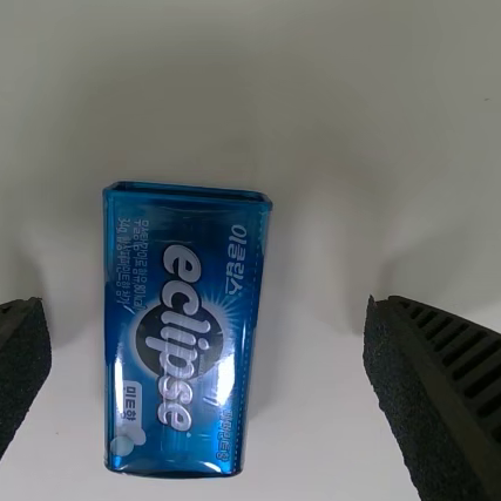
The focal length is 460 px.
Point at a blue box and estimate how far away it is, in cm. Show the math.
Position in the image: (183, 245)
Edge pixels: (105, 325), (252, 338)
Apparent size = sqrt((252 - 105)**2 + (338 - 325)**2) = 148 px
Real size ~ 3.7 cm
Depth = focal length * real size / apparent size = 460 * 3.7 / 148 = 11.5 cm
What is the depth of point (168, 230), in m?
0.109
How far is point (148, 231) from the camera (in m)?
0.109
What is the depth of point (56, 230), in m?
0.127
